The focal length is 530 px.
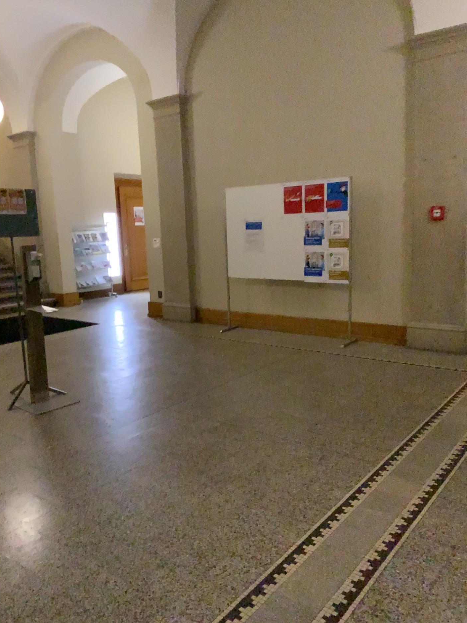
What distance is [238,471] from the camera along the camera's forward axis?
314 centimetres

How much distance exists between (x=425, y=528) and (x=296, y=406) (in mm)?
1740

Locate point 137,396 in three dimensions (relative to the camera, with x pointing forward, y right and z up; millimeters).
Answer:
(4520, -823, -731)

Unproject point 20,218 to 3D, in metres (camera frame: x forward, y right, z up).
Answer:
(4.51, -1.82, 0.80)

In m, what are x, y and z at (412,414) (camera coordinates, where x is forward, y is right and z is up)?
(3.87, 1.31, -0.75)

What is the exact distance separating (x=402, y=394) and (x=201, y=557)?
8.22ft

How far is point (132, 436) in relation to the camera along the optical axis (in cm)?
369

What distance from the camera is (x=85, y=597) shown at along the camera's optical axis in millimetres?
2108

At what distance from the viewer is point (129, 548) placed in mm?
2416

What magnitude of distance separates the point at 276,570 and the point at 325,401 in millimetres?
2106

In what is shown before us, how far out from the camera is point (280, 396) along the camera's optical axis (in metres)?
4.40

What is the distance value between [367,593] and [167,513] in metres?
1.06

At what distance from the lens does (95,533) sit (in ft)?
8.33

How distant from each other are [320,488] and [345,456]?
443mm

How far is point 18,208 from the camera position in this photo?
449 cm

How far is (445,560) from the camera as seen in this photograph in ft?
7.42

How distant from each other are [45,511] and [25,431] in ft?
4.07

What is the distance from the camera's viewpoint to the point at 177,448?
137 inches
